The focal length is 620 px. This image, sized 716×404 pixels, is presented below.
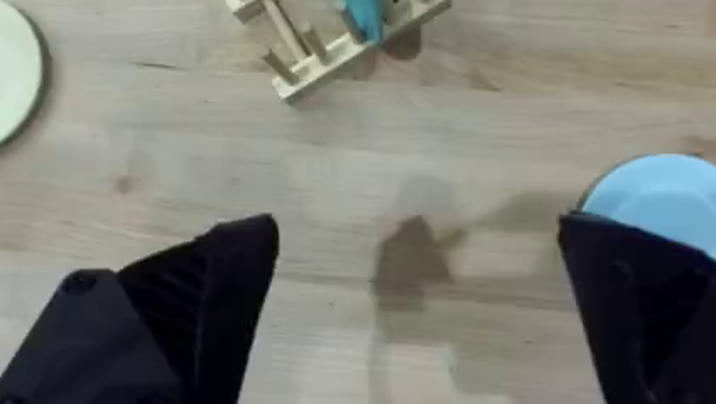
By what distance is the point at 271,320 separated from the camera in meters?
0.41

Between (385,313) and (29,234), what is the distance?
24.9 centimetres

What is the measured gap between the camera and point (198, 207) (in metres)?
0.42

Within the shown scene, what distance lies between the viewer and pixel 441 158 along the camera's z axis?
39.8 centimetres

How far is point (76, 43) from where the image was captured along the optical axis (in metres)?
0.45

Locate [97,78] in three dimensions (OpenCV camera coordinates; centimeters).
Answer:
(-17.9, -8.6, 44.3)

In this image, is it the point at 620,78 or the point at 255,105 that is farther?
the point at 255,105

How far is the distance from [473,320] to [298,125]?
17.1 cm

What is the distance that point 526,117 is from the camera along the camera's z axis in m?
0.39

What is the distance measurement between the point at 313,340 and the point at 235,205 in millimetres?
102

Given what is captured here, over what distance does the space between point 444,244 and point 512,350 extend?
78 mm

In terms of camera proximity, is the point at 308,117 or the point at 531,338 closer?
the point at 531,338

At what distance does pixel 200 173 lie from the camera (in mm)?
425

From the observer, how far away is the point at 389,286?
39.7 cm

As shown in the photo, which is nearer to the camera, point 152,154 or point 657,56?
point 657,56

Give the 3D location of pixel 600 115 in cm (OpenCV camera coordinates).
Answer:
(15.5, -5.5, 38.2)

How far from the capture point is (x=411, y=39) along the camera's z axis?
407mm

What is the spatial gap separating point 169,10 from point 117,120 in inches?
3.31

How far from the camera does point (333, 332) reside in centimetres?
40.1

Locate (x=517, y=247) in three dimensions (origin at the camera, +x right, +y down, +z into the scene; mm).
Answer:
(101, 29, 385)

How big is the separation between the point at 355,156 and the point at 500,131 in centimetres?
9.6
